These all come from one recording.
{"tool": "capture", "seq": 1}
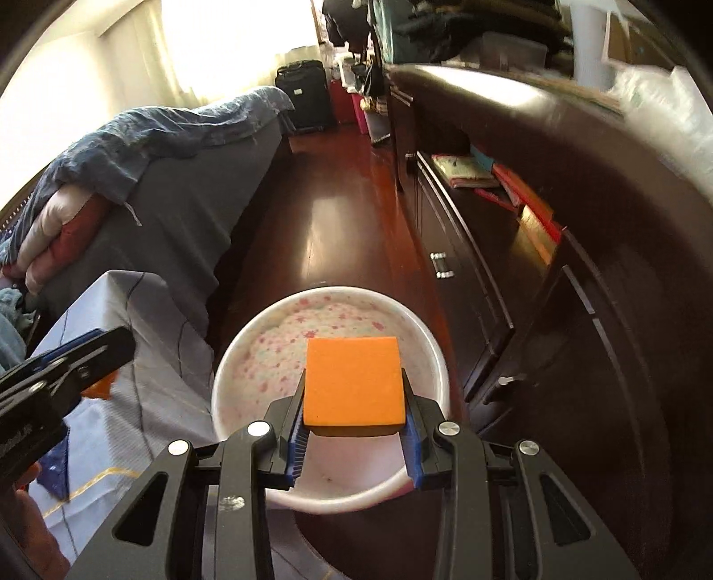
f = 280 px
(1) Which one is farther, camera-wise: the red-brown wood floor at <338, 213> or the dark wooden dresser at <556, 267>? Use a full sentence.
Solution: Of the two, the red-brown wood floor at <338, 213> and the dark wooden dresser at <556, 267>, the farther is the red-brown wood floor.
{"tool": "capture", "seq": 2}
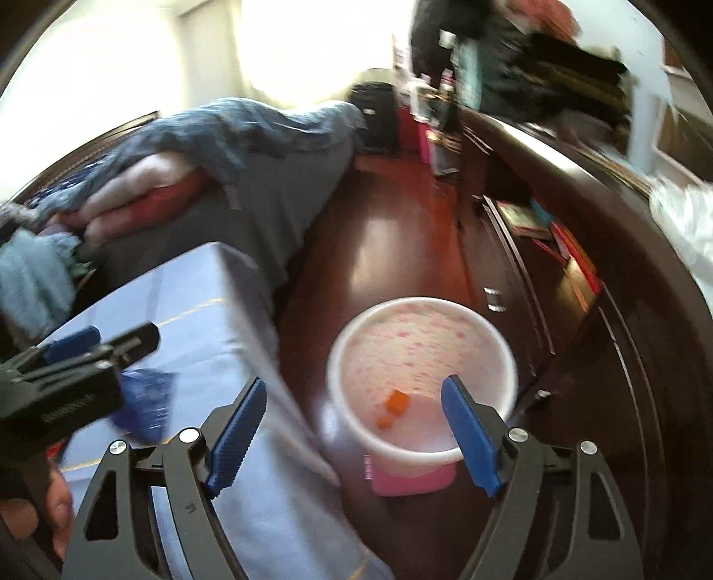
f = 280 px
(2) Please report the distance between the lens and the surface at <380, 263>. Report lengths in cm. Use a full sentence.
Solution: The surface at <380, 263> appears at a camera distance of 115.9 cm.
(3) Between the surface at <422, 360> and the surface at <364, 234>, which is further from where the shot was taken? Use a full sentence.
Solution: Between the surface at <364, 234> and the surface at <422, 360>, the object deeper in the scene is the surface at <364, 234>.
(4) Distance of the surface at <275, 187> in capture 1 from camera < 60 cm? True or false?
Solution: false
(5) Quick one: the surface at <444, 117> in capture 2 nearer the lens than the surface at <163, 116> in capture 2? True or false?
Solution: true
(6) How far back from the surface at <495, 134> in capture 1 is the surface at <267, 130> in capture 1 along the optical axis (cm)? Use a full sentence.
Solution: The surface at <267, 130> in capture 1 sits deeper in the scene than the surface at <495, 134> in capture 1, by 102.7 cm.
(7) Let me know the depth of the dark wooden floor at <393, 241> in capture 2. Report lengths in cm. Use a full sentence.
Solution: The estimated depth of the dark wooden floor at <393, 241> in capture 2 from the camera is 127.2 cm.
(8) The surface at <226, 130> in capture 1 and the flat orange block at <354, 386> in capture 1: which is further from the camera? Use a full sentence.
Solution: Checking the surface at <226, 130> in capture 1 against the flat orange block at <354, 386> in capture 1, the farther from the camera turns out to be the surface at <226, 130> in capture 1.
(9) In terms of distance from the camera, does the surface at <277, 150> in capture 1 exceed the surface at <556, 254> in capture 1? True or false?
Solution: true
